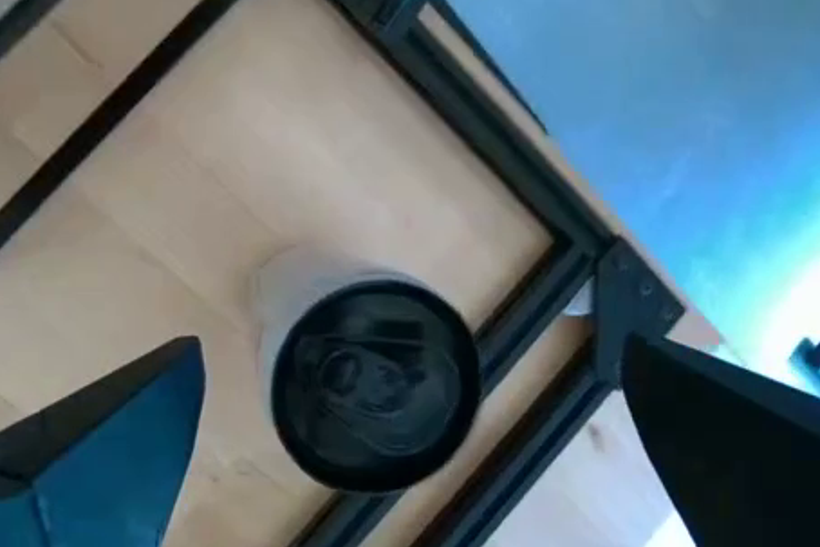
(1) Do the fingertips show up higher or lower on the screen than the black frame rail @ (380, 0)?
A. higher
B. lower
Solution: B. lower
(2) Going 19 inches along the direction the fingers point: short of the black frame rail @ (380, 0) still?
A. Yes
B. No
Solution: B. No
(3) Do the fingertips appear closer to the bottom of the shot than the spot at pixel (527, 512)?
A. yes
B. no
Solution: B. no
